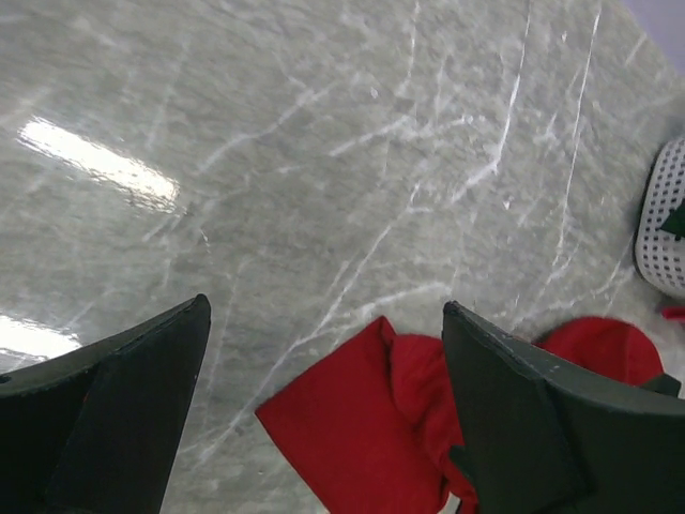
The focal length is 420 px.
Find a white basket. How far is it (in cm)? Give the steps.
Position in the image: (659, 251)
Edge pixels: (659, 154), (659, 289)
Apparent span = 289 - 154 = 135 px
Actual span: about 16.7 cm
Depth = focal length * actual span / apparent span = 420 * 16.7 / 135 = 52.0 cm
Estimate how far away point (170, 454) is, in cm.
11.8
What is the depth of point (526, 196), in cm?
42.8
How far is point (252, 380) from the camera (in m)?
0.31
